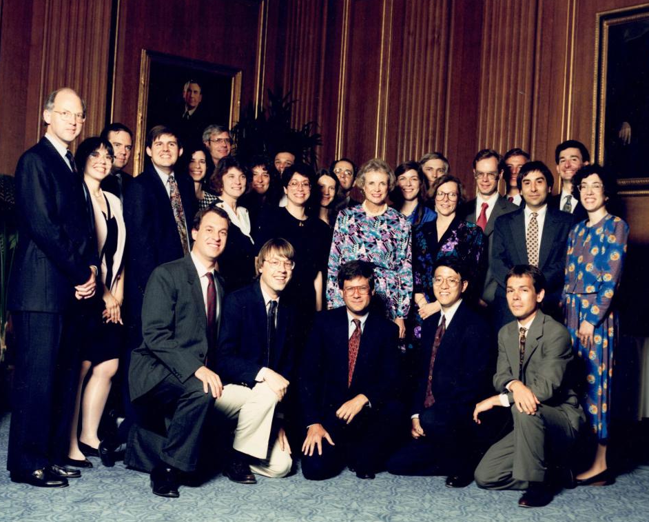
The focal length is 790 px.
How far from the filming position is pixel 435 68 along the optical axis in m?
6.70

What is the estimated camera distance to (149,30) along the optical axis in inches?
273

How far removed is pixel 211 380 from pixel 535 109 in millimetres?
3738

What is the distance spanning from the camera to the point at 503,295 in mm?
4212

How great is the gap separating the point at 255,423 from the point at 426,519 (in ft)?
3.10

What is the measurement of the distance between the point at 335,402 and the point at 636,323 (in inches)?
93.0

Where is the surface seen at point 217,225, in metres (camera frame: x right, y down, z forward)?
(-0.50, -0.16, 3.68)

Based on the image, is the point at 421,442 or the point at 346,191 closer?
the point at 421,442

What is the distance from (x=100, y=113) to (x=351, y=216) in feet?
10.1

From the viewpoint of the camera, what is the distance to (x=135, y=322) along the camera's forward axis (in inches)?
161

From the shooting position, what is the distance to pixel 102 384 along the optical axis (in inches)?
156

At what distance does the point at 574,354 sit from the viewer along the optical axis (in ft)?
13.2

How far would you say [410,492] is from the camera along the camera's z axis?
141 inches

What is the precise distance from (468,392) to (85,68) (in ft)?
14.3

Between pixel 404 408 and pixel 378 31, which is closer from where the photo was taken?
pixel 404 408

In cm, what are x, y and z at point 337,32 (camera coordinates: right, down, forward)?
(12, -223, 770)

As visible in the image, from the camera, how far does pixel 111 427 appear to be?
426cm

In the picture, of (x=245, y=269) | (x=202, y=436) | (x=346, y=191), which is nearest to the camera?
(x=202, y=436)

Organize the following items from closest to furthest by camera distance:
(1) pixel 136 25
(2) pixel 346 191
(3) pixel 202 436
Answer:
(3) pixel 202 436, (2) pixel 346 191, (1) pixel 136 25

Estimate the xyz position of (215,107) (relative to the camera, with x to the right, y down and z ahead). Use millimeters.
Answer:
(-1023, -1439, 7374)

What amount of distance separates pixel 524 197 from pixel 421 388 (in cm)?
119

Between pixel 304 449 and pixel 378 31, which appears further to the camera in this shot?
pixel 378 31

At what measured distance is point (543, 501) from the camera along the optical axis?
343 cm
